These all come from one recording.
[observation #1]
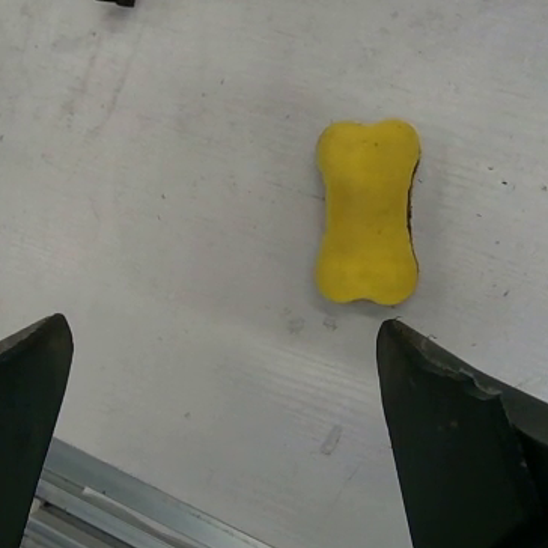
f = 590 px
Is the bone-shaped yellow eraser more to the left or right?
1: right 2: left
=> 1
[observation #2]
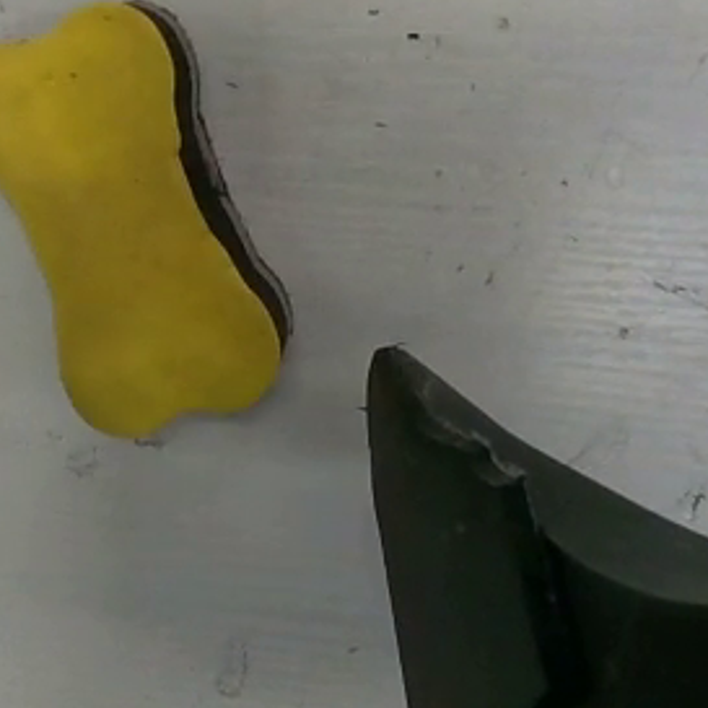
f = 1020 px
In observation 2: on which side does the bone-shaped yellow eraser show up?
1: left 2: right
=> 1
